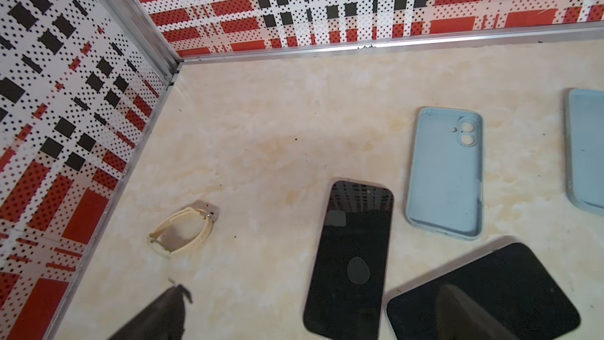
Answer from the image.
Q1. From fingertips to the phone at column 345, row 294, what's the distance, in m? Reply in plain English.
A1. 0.188 metres.

Q2. In which lateral direction, left or right, does the light blue case at column 444, row 196 sit relative to the gripper? Reply in plain English.
A2. Right, no doubt.

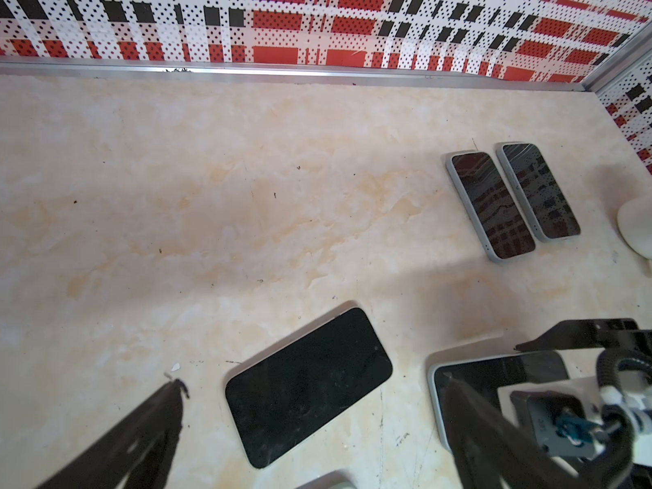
Q3. From fingertips to the grey phone case at column 518, row 190, what's the distance, in m? Reply in plain English.
A3. 0.433 metres.

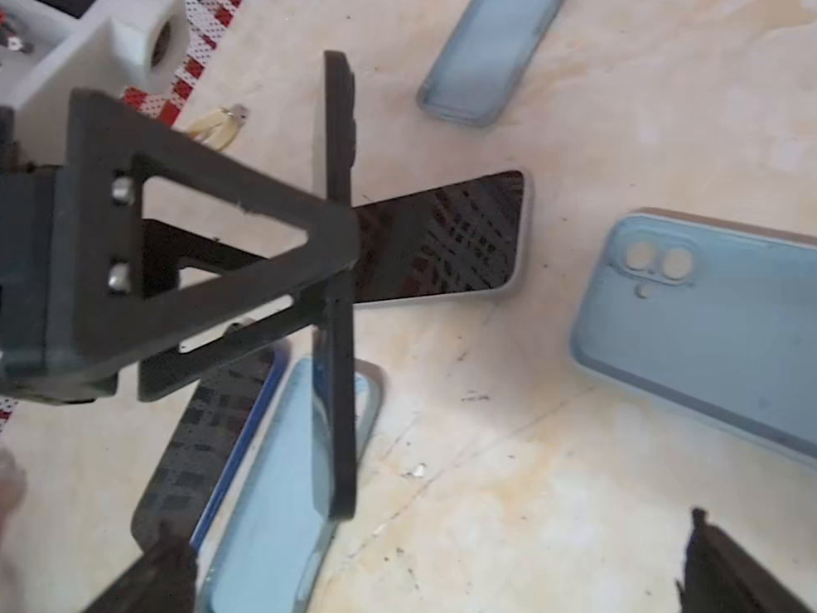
Q4. From fingertips to the phone at column 441, row 238, what's the distance, in m? Reply in plain English.
A4. 0.238 metres.

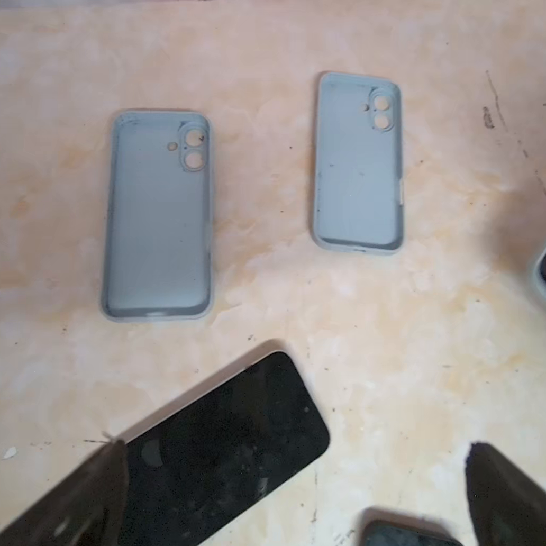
Q5. From fingertips to the light blue case at column 357, row 180, what's the distance, in m? Reply in plain English.
A5. 0.238 metres.

